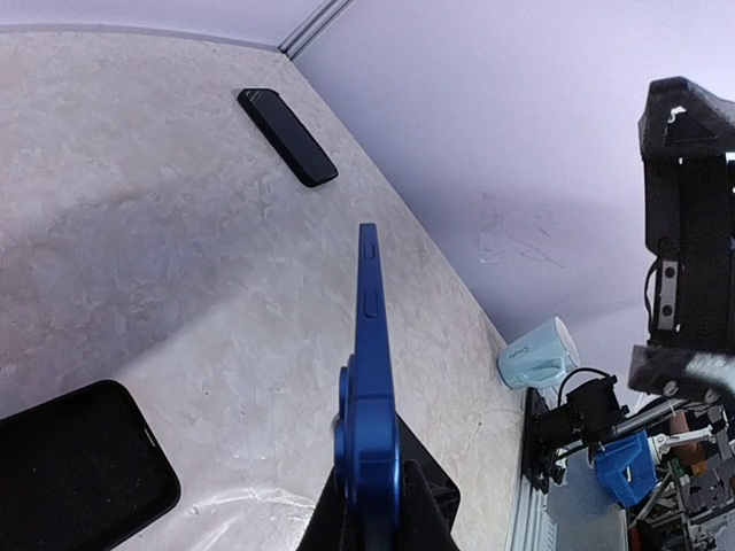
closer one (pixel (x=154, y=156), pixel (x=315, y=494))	pixel (x=315, y=494)
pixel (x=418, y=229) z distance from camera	639 mm
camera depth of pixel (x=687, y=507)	2326 mm
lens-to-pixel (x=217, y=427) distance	224 mm
